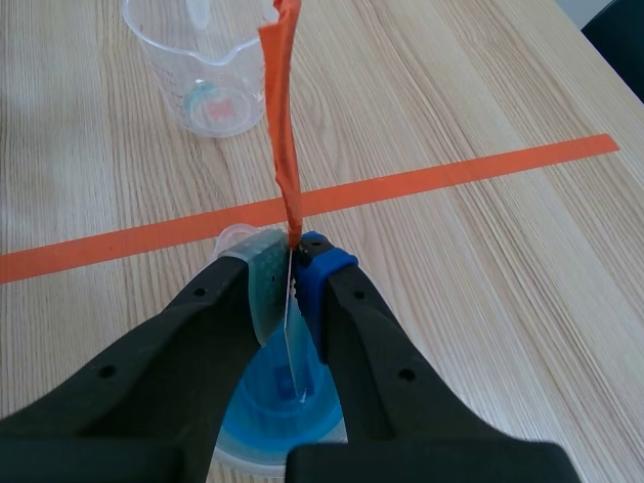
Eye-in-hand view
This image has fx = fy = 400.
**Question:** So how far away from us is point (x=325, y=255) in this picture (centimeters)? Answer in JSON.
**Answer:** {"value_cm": 10.7}

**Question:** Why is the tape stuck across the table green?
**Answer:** It isn't green; it's orange.

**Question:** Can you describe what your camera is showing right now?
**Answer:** I'm looking down at a light wood-grain table with a strip of orange tape running across it. My dark gripper fingers, with teal and blue tips, are closed together above a clear container with something blue inside. A clear plastic cup with measurement markings stands on the far side of the tape.

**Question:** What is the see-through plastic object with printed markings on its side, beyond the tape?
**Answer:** A measuring cup.

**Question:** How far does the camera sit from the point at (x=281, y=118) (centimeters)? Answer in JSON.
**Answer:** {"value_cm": 10.6}

